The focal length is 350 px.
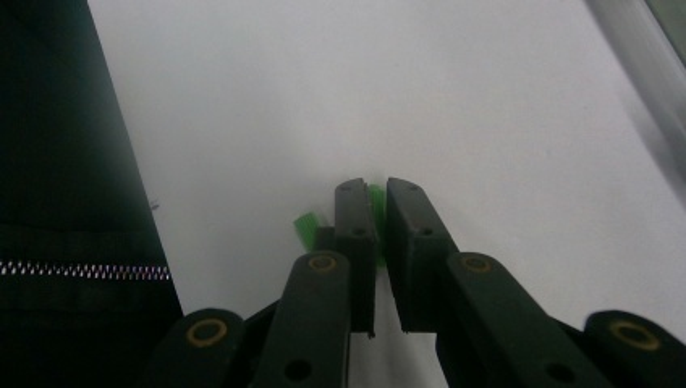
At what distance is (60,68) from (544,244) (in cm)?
18.9

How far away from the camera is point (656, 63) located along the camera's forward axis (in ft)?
0.37

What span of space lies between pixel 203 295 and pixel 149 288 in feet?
0.07

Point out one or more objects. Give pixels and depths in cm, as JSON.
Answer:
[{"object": "zip", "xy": [73, 267], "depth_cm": 12.0}]

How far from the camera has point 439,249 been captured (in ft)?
0.25

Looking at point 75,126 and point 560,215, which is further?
point 75,126

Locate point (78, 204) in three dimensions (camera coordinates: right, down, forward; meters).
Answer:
(-0.094, 0.004, 0.124)

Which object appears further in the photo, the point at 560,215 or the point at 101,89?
the point at 101,89

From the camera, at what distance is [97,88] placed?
0.441ft

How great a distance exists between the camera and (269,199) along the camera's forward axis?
116mm

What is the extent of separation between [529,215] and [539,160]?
1.8cm

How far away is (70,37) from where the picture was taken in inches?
5.58

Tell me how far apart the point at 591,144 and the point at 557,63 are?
0.03 m

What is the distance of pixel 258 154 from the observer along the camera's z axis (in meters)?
0.12

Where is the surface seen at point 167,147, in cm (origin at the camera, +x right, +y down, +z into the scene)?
(-6.1, -1.6, 12.2)

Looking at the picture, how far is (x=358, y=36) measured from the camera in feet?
0.40

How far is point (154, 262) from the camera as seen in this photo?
0.12 metres
